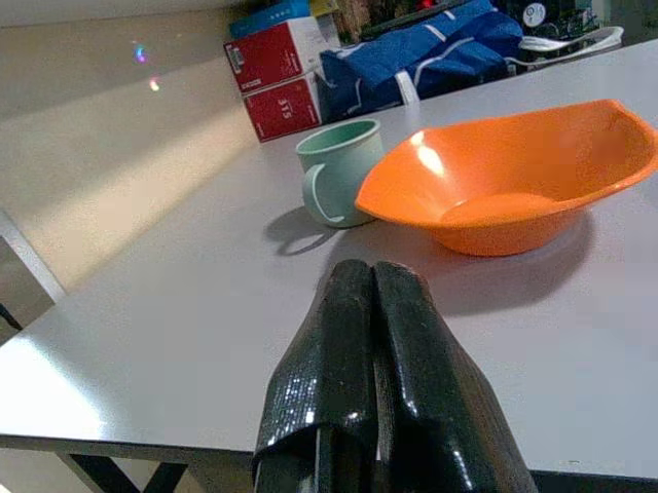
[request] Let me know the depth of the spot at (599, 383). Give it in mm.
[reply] ~181 mm
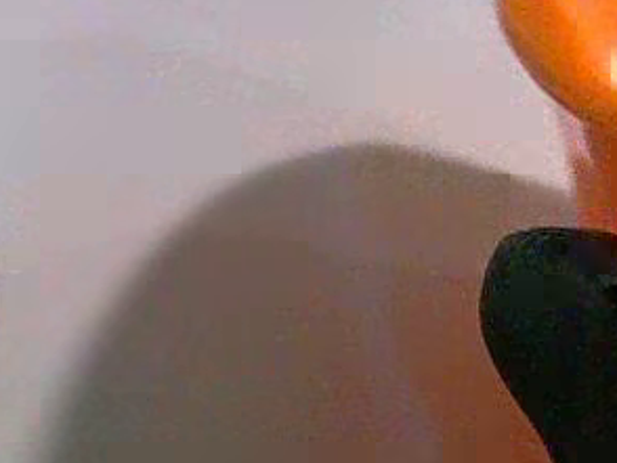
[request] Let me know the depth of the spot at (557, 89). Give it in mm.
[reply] ~103 mm
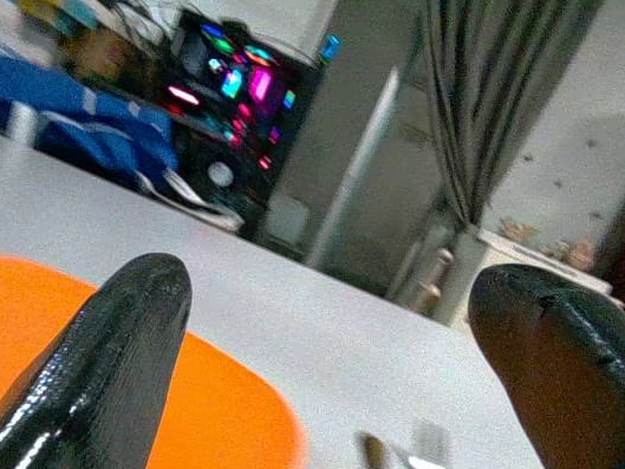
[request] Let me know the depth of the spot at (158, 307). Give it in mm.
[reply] ~81 mm
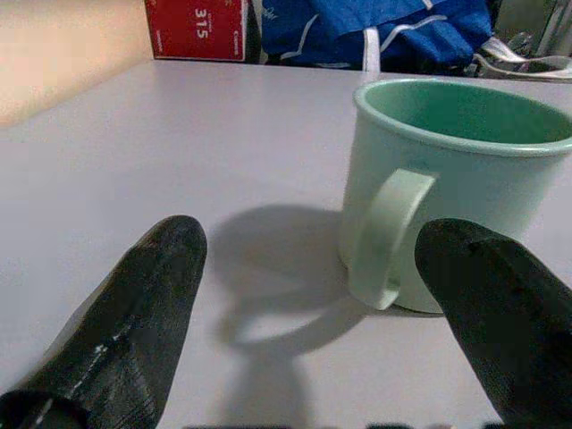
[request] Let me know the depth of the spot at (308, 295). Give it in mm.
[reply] ~164 mm
